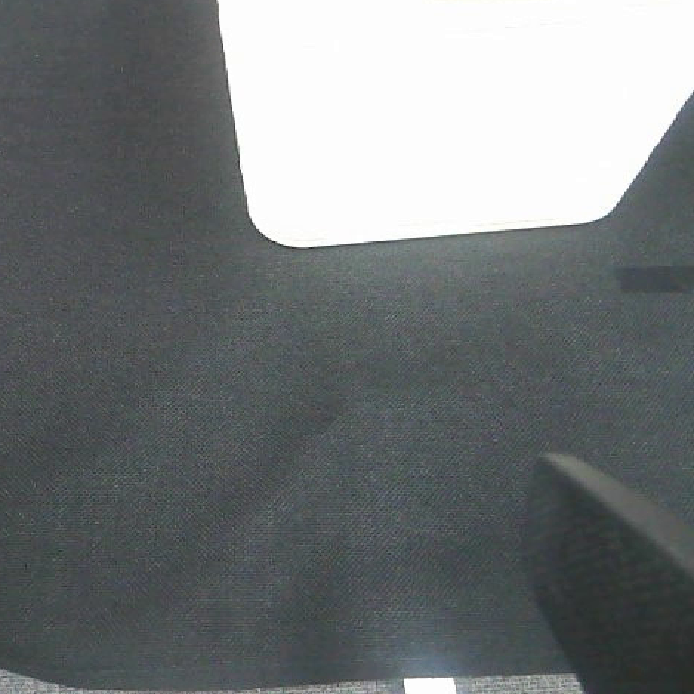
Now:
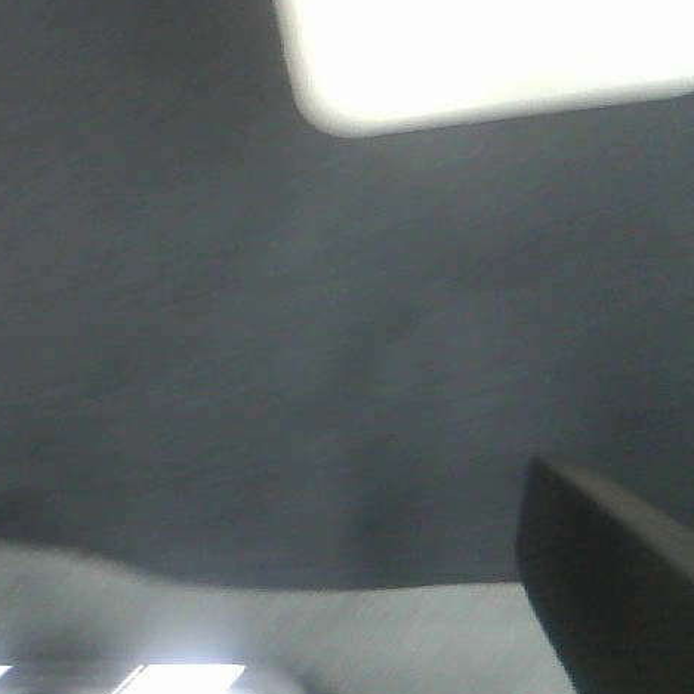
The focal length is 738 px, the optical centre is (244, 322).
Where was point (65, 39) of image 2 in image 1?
[31, 171]
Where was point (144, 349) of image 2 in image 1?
[71, 436]
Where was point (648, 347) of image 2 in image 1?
[547, 448]
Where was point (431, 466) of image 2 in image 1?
[347, 556]
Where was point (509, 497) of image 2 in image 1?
[424, 589]
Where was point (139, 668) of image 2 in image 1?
out of view
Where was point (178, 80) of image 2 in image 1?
[128, 208]
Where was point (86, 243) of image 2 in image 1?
[26, 337]
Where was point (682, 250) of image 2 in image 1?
[571, 367]
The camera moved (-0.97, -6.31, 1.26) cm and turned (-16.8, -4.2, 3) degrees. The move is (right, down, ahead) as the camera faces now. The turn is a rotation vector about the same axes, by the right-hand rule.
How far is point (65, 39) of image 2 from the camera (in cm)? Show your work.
In image 1: (31, 171)
Lens distortion: small
Corrected for the turn = (31, 171) rotated by (16.8, 4.2, -3) degrees = (55, -59)
Shift in y = -59 - 39 = -98 px
Pixels from centre = -59 - 322 = -381 px
Depth = (focal length * move down - pixels from centre * move ahead) / shift = (738 * (-6.31) - (-381) * 1.26) / (-98) = (-4656.78 - (-480.06)) / (-98) = -4176.72 / (-98) = 42.6 cm
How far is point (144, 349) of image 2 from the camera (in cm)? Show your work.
In image 1: (71, 436)
Lens distortion: small
Corrected for the turn = (71, 436) rotated by (16.8, 4.2, -3) degrees = (128, 225)
Shift in y = 225 - 349 = -124 px
Pixels from centre = 225 - 322 = -97 px
Depth = (focal length * move down - pixels from centre * move ahead) / shift = (738 * (-6.31) - (-97) * 1.26) / (-124) = (-4656.78 - (-122.22)) / (-124) = -4534.56 / (-124) = 36.6 cm
